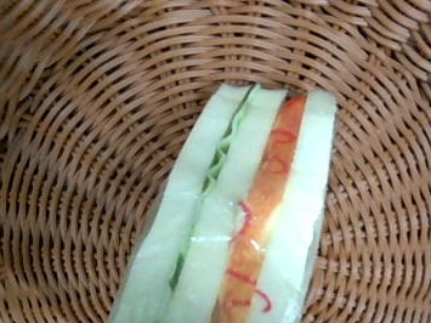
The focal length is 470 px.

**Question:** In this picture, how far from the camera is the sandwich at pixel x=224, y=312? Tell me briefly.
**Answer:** Looks like 13.2 cm.

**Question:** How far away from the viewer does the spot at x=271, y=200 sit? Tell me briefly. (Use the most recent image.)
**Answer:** Maybe 15.0 cm.

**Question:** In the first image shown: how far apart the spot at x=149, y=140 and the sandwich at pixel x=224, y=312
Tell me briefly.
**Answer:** I'd say 9.5 cm.

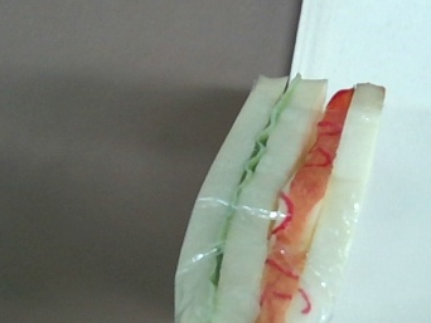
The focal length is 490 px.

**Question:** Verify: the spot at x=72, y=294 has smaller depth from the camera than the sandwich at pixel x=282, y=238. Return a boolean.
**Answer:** False

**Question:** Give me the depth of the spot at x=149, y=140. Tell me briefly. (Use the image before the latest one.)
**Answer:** Around 20.5 cm.

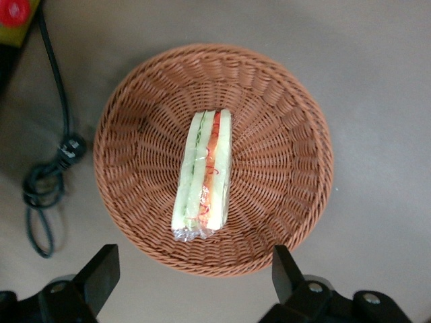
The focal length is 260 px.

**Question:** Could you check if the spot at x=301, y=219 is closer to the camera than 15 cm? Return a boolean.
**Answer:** False

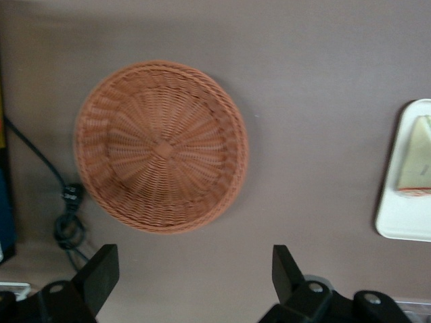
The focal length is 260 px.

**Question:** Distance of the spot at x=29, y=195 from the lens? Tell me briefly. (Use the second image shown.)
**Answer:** 32.4 cm.

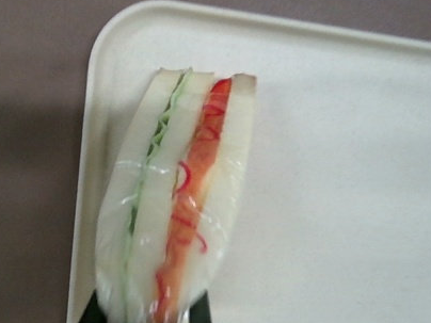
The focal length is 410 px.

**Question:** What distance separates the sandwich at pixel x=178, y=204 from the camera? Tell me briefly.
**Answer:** Depth: 14.2 cm.

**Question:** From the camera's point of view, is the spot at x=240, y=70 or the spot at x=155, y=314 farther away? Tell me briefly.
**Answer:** Probably the spot at x=240, y=70.

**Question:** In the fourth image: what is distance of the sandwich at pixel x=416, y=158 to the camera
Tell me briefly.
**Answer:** 46.0 cm.

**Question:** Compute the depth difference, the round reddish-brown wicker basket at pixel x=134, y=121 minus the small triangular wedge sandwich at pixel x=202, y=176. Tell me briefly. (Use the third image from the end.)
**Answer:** It's 7.1 cm farther away.

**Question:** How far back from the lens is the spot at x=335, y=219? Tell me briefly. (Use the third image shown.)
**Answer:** Roughly 37.1 cm.

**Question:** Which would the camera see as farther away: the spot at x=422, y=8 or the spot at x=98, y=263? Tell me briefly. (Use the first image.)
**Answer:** The spot at x=98, y=263 is further away.

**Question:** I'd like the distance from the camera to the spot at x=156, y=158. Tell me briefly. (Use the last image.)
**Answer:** The camera is 15.5 cm from the spot at x=156, y=158.

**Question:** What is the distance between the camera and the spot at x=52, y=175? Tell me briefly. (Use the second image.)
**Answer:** Close to 31.8 cm.

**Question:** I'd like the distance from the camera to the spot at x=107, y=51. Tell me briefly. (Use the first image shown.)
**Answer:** The spot at x=107, y=51 sits about 20.5 cm away.

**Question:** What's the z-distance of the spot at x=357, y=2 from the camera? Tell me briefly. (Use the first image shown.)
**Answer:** Roughly 19.3 cm.

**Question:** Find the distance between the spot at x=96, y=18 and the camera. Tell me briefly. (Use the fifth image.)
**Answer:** The spot at x=96, y=18 sits about 20.1 cm away.

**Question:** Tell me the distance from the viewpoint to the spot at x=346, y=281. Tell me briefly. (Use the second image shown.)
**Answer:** The depth is 29.7 cm.

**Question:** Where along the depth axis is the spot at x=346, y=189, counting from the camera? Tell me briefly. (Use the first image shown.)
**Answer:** Close to 20.3 cm.

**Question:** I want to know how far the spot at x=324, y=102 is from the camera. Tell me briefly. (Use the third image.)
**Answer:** It's about 33.3 cm away.

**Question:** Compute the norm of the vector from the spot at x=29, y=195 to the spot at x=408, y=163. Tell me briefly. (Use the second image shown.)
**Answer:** The distance is about 23.4 cm.

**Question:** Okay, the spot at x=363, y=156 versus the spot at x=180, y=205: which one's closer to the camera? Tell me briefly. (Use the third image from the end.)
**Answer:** The spot at x=180, y=205 is the nearer one.

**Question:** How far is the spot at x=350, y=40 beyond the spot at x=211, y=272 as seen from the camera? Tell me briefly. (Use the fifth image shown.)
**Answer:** Around 8.5 cm deeper.

